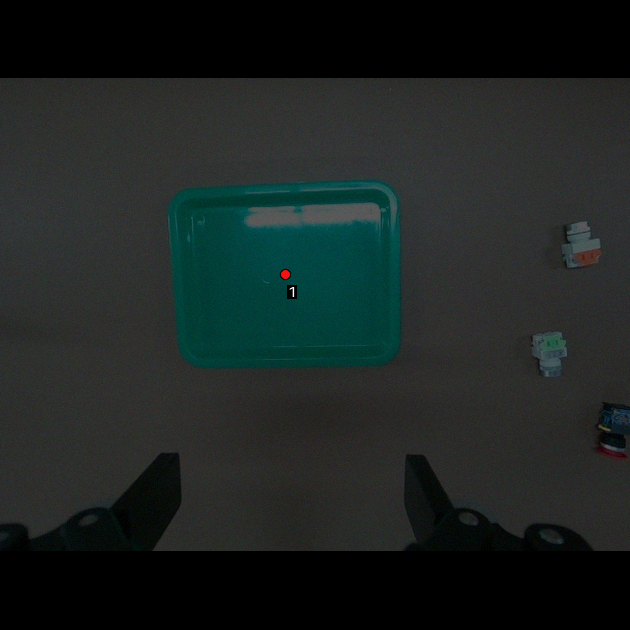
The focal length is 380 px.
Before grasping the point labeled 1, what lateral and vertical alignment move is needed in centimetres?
left: 3.9, then up: 9.2
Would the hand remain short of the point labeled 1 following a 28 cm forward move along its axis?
yep
